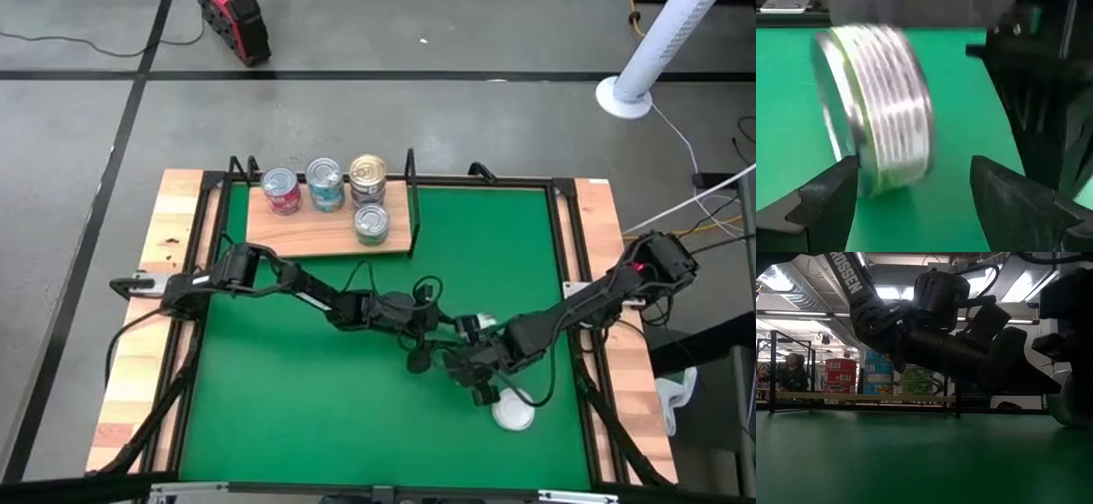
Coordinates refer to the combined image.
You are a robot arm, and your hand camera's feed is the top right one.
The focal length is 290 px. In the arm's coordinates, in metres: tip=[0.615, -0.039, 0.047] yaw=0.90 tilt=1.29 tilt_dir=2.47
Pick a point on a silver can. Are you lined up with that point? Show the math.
Silver can: pixel (874, 110)
Where the gripper would land if it went straight down: (910, 237)
Gap right in the image ≈ -0.016 m
Gap up in the image ≈ 0.015 m
Image right, in the arm's axes = (cos(yaw), sin(yaw)) = (cos(0.90), sin(0.90)) = (0.622, 0.783)
Image up, in the arm's axes = (-sin(yaw), cos(yaw)) = (-0.783, 0.622)
Move = gap right × image right + gap up × image up = -0.016 × (0.622, 0.783) + 0.015 × (-0.783, 0.622) = (-0.022, -0.003) m
Target = tip + move = (0.615, -0.039) + (-0.022, -0.003) = (0.593, -0.042) m
Distance to move = √((-0.022)² + (-0.003)²) = 0.022 m
Lined up (within 0.02 m)? 0.022 ≥ 0.02, so no
